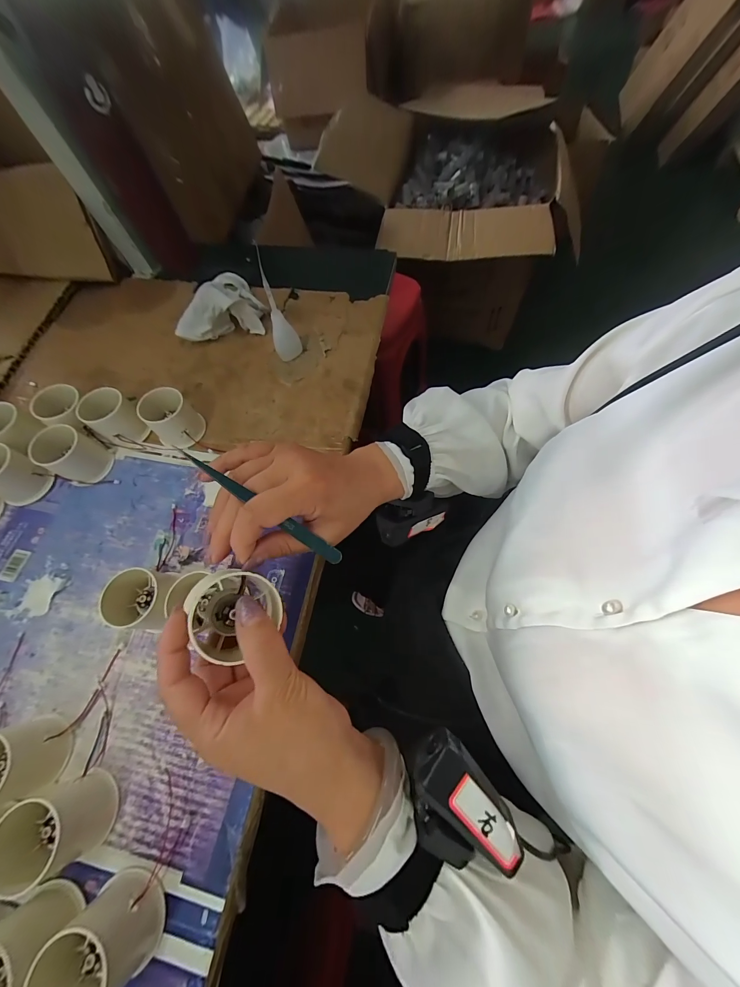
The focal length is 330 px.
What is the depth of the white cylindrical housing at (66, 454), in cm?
36.5
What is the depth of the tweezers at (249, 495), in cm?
21.8
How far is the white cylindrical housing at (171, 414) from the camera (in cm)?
39.0
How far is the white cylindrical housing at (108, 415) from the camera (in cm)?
38.9
